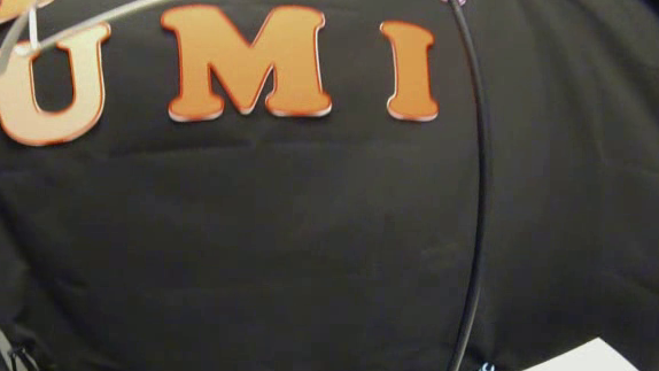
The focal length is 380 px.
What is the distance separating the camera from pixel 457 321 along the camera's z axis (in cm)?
113.6

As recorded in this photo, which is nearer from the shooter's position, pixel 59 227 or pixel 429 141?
pixel 59 227

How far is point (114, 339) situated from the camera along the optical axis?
80.4 centimetres

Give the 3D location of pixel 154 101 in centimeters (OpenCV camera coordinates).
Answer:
(-37.6, -23.5, 75.9)

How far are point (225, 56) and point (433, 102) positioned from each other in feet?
1.81

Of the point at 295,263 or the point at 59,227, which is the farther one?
the point at 295,263

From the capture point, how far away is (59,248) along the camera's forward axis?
2.331 feet

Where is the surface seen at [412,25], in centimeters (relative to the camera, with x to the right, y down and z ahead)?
(26.9, -50.8, 93.0)

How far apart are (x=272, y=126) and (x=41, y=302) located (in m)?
0.83

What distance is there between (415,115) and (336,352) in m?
0.80

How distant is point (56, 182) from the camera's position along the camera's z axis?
69.4 centimetres

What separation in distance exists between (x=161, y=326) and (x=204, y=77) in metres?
0.75

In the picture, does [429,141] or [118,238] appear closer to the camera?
[118,238]

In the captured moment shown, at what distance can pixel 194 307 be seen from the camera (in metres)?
0.86

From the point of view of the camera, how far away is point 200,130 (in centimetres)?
80.5

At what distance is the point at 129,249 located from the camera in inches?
30.91

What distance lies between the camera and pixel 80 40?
0.65 m

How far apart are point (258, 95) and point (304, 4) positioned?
1.020 ft

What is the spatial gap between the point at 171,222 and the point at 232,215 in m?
0.15

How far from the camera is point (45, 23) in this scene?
62.0 centimetres

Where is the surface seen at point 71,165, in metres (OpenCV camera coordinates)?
(-0.584, -0.083, 0.707)
